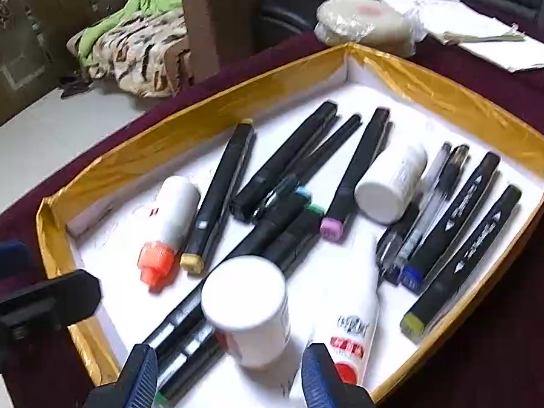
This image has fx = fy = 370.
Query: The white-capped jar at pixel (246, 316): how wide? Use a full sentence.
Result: A gripper closing on the white-capped jar at pixel (246, 316) needs an opening of about 3.2 centimetres.
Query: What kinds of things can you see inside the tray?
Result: Markers, pens, and white bottles and containers.
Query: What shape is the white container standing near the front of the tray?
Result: It is a short cylinder with a round top.
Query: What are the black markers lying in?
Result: They are lying in a shallow tray with a shiny golden-brown rim.
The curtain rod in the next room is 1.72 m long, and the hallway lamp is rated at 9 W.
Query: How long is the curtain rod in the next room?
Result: 1.72 m
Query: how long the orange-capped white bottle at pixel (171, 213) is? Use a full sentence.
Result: The longest measurement of the orange-capped white bottle at pixel (171, 213) is around 7.6 centimetres.
